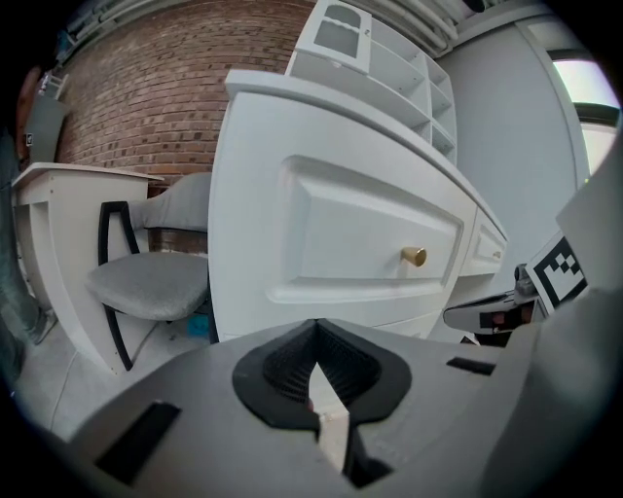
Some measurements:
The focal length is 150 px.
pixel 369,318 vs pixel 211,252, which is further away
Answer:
Pixel 369,318.
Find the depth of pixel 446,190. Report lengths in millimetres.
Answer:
Approx. 150 millimeters.
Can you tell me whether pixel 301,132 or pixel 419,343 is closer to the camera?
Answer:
Pixel 419,343.
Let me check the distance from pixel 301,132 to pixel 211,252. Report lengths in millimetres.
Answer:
Approx. 117 millimeters.
